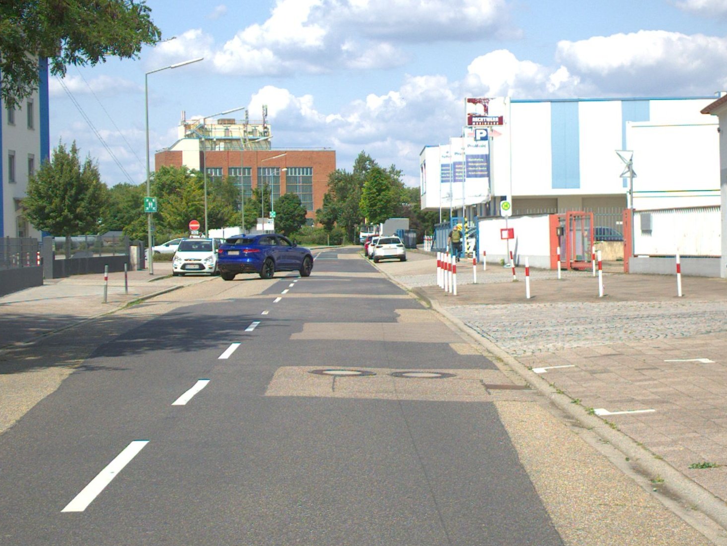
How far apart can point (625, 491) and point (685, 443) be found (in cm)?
236

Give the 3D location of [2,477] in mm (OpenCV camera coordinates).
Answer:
(-2345, 1315, 11005)

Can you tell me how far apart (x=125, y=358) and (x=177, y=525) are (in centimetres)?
1399

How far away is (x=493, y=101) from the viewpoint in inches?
2792

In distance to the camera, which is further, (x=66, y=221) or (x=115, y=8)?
(x=66, y=221)

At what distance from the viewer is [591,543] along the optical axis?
8.67m

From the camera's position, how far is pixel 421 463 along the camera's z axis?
1182cm

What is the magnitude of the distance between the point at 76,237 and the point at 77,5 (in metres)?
57.0

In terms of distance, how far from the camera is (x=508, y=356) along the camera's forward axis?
22.8 metres

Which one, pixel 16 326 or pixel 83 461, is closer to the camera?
pixel 83 461

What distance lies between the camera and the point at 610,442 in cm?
1343

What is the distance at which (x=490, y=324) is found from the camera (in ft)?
100

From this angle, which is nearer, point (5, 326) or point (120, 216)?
point (5, 326)

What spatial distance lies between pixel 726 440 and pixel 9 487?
548 cm

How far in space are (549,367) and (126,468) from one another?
10327 mm

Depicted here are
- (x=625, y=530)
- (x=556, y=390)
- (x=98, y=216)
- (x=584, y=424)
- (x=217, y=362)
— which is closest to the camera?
(x=625, y=530)

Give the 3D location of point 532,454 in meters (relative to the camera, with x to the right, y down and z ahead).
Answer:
(1.24, 1.32, 12.48)

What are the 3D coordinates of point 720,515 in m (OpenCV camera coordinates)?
(2.05, 1.38, 9.78)

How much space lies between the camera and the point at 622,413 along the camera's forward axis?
15.2m

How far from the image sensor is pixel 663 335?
82.2 feet

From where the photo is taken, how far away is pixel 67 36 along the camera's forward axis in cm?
2139

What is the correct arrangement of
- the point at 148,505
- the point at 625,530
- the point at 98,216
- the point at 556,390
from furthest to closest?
the point at 98,216
the point at 556,390
the point at 148,505
the point at 625,530

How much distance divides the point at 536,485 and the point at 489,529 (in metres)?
1.91
